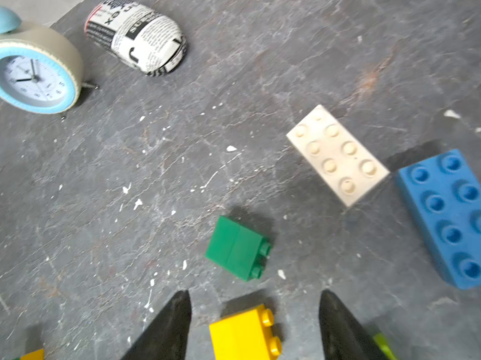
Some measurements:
If you sort the long white brick at (336, 154) and the long blue brick at (461, 220) by negative x ascending, which is at index 0, the long blue brick at (461, 220) or the long white brick at (336, 154)? the long blue brick
If someone pokes the right side of the dark green brick at (237, 248) from the camera's perspective, does it slide farther or closer with respect to the long white brick at (336, 154)? farther
If this photo were mirrored horizontally, which would appear on the right, the long blue brick at (461, 220) or the dark green brick at (237, 248)? the dark green brick
If the photo is revealed on screen with a downward wipe, which of the dark green brick at (237, 248) or the long white brick at (336, 154) shows up first? the long white brick
